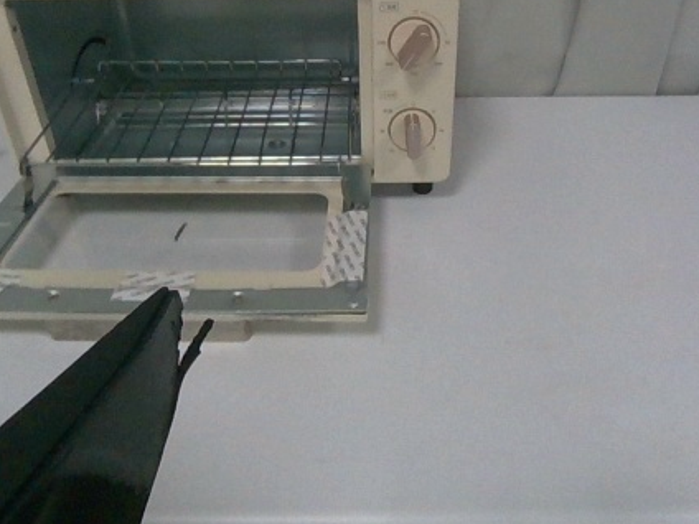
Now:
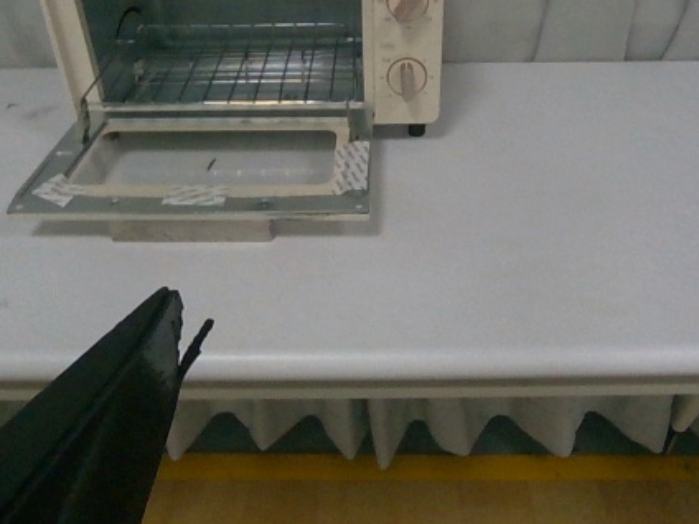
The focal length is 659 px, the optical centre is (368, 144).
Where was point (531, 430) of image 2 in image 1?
hidden
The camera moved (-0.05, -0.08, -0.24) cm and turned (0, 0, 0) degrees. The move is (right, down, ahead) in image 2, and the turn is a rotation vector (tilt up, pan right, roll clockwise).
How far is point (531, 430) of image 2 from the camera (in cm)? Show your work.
In image 1: hidden, so can't triangulate
Estimated depth ~ 92.7 cm
